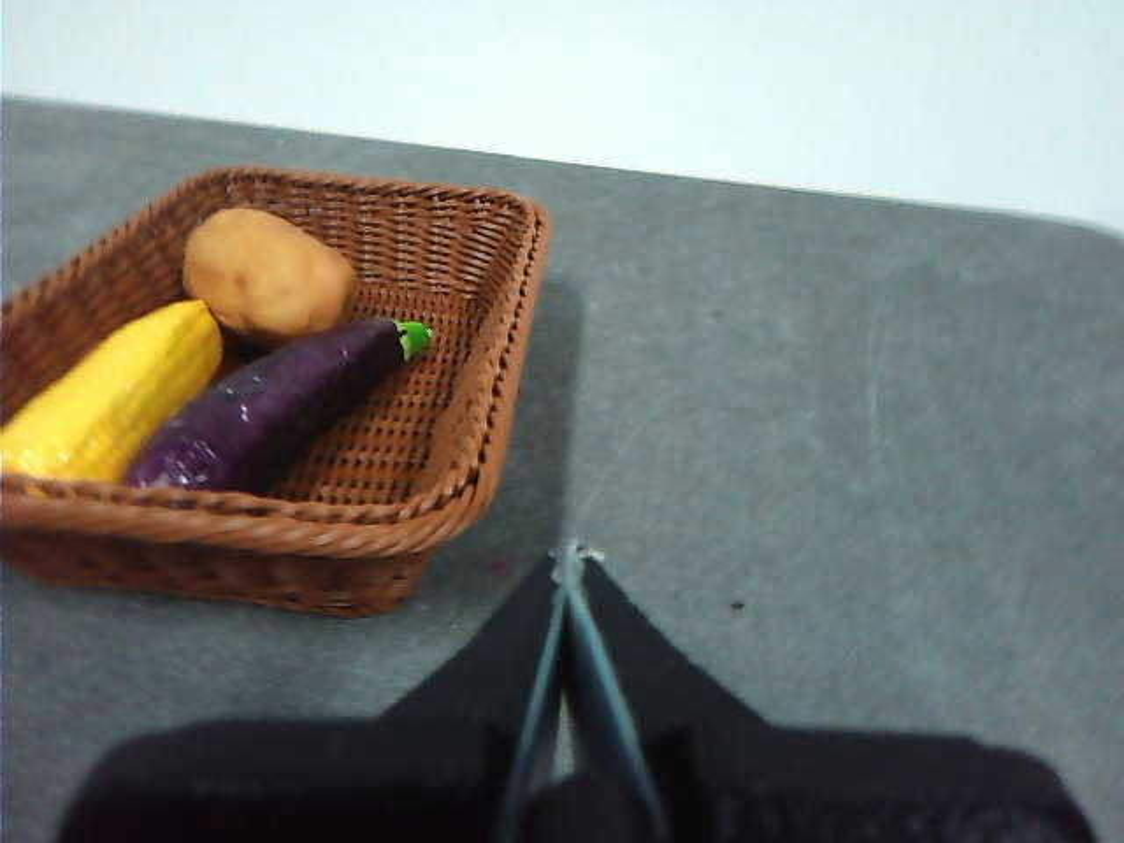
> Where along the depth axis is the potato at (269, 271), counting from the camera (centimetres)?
33.7 centimetres
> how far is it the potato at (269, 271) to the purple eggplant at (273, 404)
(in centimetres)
8.2 centimetres
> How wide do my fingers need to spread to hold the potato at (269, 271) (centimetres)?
5.4 centimetres
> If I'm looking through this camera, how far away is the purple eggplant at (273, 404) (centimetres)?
28.3 centimetres
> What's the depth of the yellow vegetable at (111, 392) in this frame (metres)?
0.272 metres
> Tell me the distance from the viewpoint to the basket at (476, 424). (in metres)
0.257 metres
